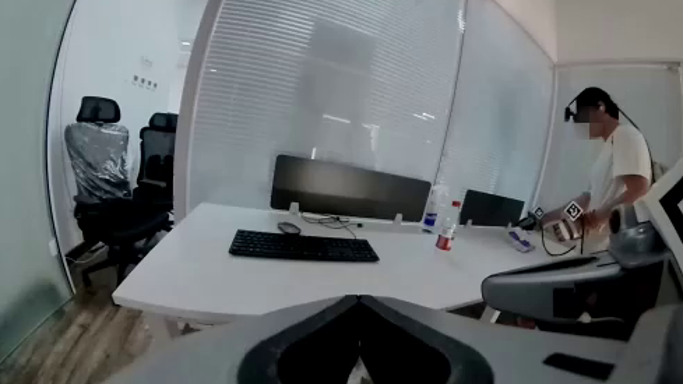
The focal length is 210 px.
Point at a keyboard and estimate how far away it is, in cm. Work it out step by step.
Position in the image: (302, 247)
Opposite edges: (232, 242), (375, 253)
Apparent span = sqrt((375 - 232)^2 + (253 - 242)^2) = 143 px
True span: about 43.5 cm
Depth = focal length * true span / apparent span = 210 * 43.5 / 143 = 63.9 cm
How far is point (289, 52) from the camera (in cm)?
76.9
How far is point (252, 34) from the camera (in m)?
0.697
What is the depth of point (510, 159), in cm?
137.4
